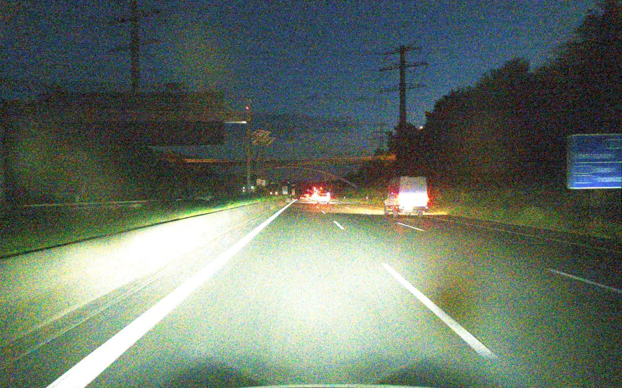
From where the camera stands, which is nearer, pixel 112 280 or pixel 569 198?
pixel 112 280

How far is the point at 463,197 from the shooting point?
49941 millimetres

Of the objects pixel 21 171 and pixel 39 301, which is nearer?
pixel 39 301

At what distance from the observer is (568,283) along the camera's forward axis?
30.1 feet

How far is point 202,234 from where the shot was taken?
51.8ft

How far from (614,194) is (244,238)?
21.9 meters

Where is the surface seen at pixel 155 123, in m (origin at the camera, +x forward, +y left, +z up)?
(42.96, 13.16, 5.32)

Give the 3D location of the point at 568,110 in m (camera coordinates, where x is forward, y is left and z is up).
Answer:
(43.88, -21.18, 6.43)

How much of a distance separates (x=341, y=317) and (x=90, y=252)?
383 centimetres

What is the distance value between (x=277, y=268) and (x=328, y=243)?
5.33 meters

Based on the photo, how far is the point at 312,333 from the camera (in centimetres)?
561

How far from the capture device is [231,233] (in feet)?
61.9

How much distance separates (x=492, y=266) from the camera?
36.7ft

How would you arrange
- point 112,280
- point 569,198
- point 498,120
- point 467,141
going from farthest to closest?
point 467,141 > point 498,120 > point 569,198 > point 112,280

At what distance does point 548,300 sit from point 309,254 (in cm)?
651

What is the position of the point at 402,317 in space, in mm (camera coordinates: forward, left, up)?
(6441, -1062, -1495)

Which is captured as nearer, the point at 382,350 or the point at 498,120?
the point at 382,350

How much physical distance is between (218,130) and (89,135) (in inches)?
416

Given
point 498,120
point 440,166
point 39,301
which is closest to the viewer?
point 39,301

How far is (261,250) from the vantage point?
1377cm

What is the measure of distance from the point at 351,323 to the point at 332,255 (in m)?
6.70

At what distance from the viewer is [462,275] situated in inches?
389

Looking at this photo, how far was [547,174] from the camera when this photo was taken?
125ft
